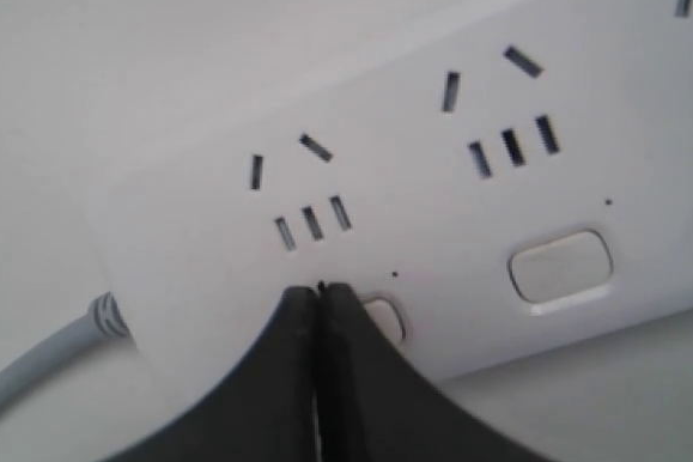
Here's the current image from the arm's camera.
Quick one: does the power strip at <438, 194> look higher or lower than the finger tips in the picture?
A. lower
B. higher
B.
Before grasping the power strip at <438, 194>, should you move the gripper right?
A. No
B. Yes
B.
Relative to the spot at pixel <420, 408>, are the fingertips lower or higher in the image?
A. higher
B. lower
A.
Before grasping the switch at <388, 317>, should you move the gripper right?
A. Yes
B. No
A.
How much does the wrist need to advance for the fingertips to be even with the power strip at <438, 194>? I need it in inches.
0.5 in.
